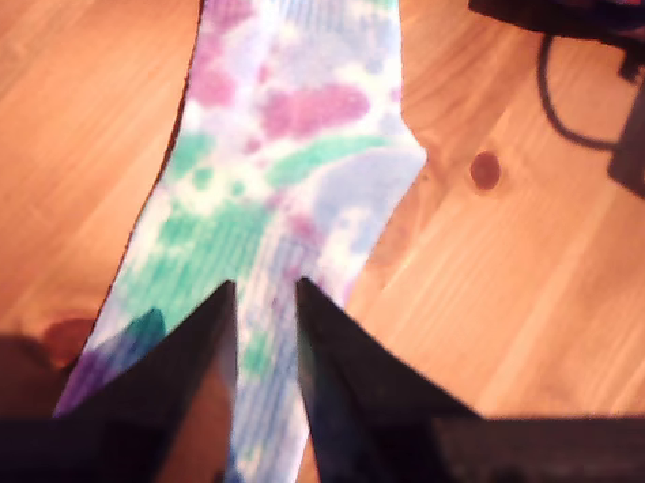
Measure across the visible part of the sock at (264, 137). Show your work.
Real size ≈ 7.7 cm
Opposite edges: (183, 113), (411, 182)
Apparent size = √((411 - 183)² + (182 - 113)²) = 238 px
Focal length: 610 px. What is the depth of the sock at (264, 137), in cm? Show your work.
Depth = focal length · real size / apparent size = 610 · 7.7 / 238 = 19.7 cm
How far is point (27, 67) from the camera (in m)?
0.205
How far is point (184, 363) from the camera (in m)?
0.094
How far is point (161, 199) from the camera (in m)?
0.199
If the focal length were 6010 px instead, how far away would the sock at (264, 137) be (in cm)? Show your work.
Depth = focal length · real size / apparent size = 6010 · 7.7 / 238 = 194.4 cm
